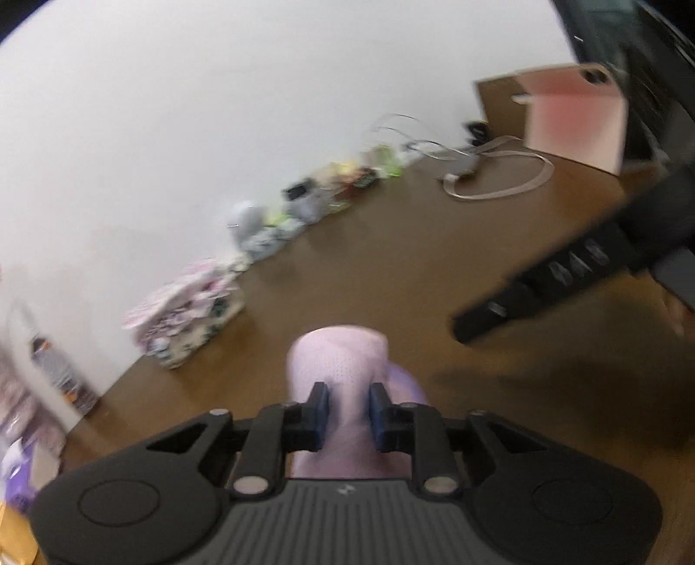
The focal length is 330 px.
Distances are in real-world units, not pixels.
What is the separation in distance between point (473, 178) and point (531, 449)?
1.880ft

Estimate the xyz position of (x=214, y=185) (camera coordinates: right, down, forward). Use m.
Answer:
(-0.304, -0.295, 0.655)

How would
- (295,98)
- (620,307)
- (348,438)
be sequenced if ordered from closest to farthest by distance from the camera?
1. (348,438)
2. (620,307)
3. (295,98)

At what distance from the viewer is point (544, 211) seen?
0.34m

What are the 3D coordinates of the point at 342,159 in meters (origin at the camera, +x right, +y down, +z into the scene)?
(-0.016, -0.444, 0.853)

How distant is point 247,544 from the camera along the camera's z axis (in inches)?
1.61

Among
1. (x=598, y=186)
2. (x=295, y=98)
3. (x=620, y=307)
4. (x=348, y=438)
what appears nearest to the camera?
(x=348, y=438)

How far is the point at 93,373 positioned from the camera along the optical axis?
525 millimetres

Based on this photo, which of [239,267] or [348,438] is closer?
[348,438]

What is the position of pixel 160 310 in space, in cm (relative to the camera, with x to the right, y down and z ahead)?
(-26.2, -0.6, 39.8)

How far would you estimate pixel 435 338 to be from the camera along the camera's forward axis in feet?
0.84

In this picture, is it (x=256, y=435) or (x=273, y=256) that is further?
(x=273, y=256)

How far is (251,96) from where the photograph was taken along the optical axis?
2.160 ft

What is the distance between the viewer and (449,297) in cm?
29.2

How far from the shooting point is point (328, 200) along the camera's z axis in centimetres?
72.4

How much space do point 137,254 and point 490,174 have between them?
724 millimetres

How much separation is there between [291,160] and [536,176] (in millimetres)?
590

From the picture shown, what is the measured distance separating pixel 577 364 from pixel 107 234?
0.76 metres

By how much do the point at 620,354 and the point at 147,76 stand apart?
3.028 ft

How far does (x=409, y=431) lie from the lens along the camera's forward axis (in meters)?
0.10

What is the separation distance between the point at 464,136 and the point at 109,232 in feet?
4.45

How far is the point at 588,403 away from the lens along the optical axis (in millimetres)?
148
